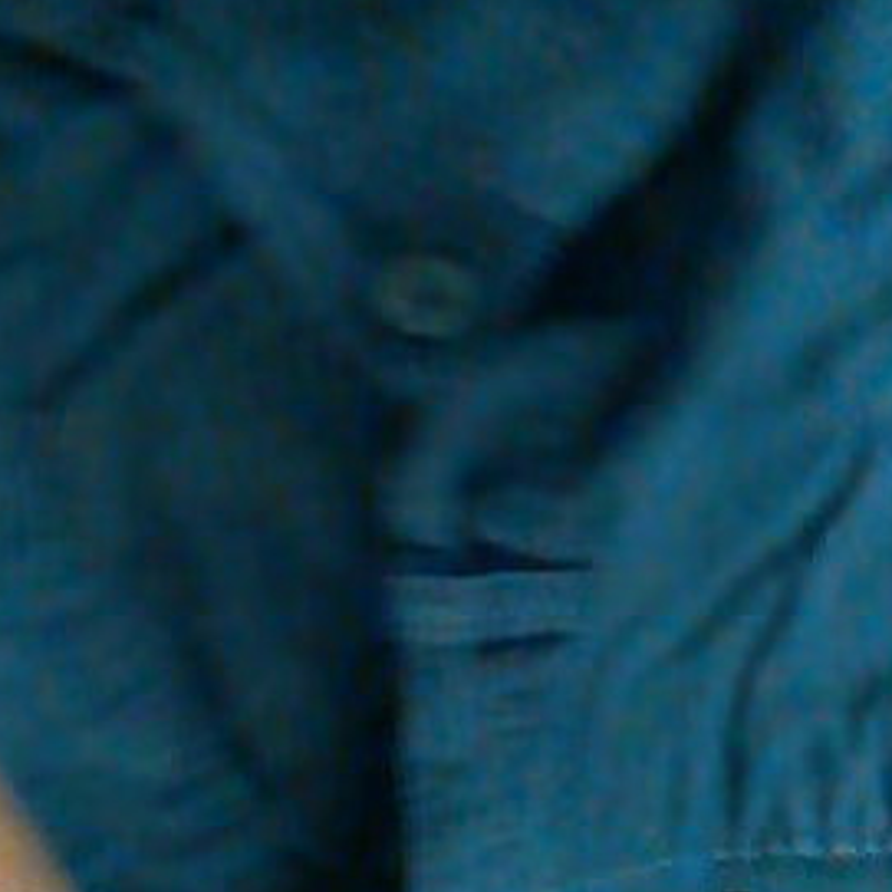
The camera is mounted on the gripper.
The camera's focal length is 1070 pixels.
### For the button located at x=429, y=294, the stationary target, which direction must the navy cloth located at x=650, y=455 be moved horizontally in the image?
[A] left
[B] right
[A]

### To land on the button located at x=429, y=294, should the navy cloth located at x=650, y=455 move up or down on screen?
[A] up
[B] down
[A]

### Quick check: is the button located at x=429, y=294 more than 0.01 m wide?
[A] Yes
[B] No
[A]

